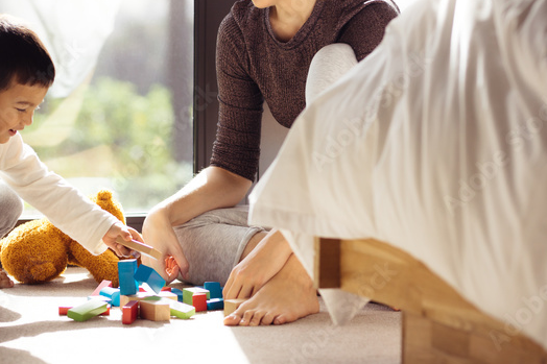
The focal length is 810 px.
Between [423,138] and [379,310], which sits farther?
[379,310]

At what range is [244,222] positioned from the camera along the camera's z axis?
76.5 inches

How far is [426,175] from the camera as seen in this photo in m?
0.84

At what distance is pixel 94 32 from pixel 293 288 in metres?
1.05

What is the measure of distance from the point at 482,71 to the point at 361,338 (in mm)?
732

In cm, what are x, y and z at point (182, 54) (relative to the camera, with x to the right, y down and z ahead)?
(-27, -37, 235)

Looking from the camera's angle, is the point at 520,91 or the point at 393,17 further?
the point at 393,17

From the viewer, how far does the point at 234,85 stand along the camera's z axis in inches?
76.6

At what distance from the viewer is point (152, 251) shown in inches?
70.8

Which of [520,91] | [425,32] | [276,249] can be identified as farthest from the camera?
[276,249]

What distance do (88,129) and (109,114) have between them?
0.24 feet

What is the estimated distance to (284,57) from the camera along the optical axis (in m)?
1.81

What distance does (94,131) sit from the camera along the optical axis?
2273 millimetres

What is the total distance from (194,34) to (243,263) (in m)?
0.94

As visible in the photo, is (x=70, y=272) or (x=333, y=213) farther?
(x=70, y=272)

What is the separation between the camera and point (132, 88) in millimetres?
2301

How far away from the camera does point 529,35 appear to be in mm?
794

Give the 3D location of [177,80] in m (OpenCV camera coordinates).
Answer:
(-0.28, -0.29, 2.35)

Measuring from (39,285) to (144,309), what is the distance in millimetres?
452

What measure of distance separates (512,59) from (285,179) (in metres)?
0.36

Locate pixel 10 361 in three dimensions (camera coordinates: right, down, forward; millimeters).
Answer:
(-410, 279, 1272)

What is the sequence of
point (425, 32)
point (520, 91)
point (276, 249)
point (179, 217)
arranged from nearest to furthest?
point (520, 91)
point (425, 32)
point (276, 249)
point (179, 217)

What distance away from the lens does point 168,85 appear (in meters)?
2.34
